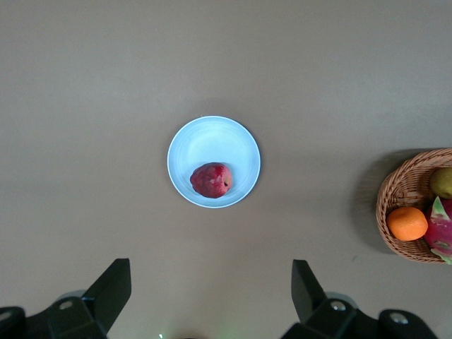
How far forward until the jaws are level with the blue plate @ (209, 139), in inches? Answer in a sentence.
Only counting the approach direction, the blue plate @ (209, 139) is forward of the fingertip plane by 17.3 in.
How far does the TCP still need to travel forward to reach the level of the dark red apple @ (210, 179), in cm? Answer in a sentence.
The approach depth from the fingertips to the dark red apple @ (210, 179) is about 39.2 cm.
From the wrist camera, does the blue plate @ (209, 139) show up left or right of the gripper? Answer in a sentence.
From the hand's current position, the blue plate @ (209, 139) is to the left.
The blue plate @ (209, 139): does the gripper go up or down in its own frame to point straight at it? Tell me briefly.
It's up in the gripper's frame.
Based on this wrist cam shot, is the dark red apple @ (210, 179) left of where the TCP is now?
yes
